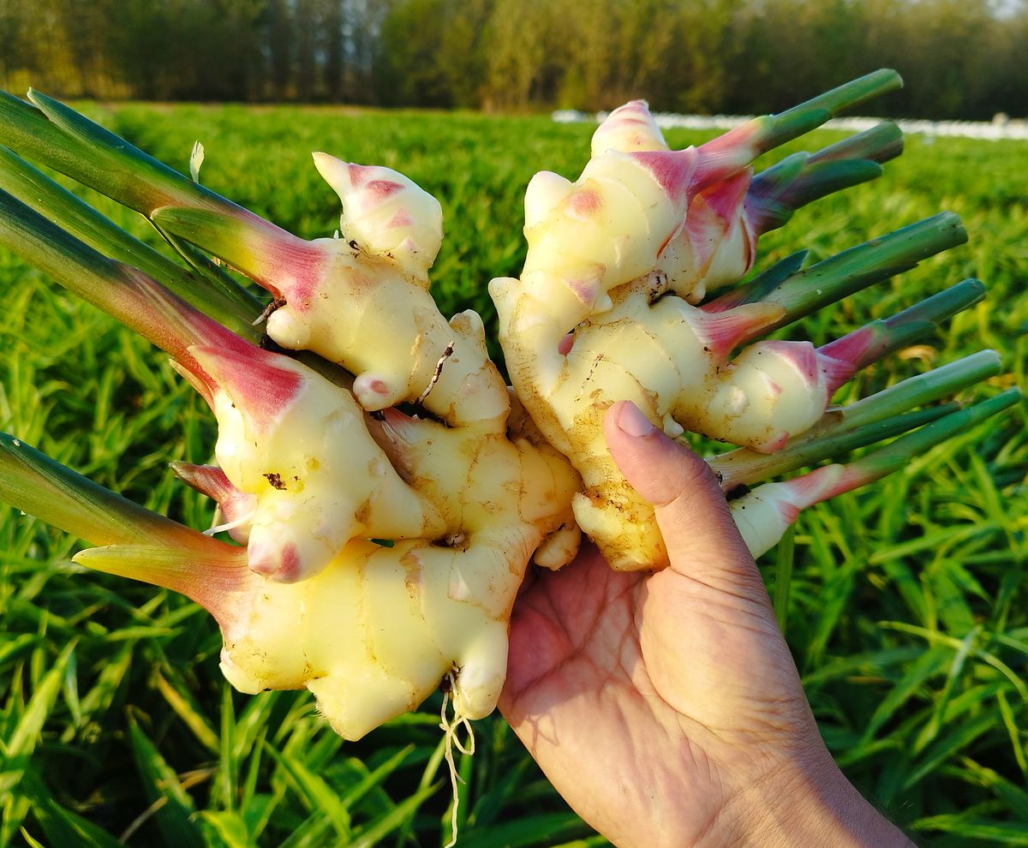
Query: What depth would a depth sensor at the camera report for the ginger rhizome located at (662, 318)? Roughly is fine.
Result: 27 cm
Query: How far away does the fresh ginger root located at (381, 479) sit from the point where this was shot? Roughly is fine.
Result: 24 cm
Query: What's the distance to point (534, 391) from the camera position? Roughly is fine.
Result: 27 cm
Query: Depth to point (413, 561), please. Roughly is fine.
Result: 25 cm
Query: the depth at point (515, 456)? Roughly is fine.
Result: 28 cm
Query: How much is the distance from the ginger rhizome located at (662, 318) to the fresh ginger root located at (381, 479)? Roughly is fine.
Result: 10 cm
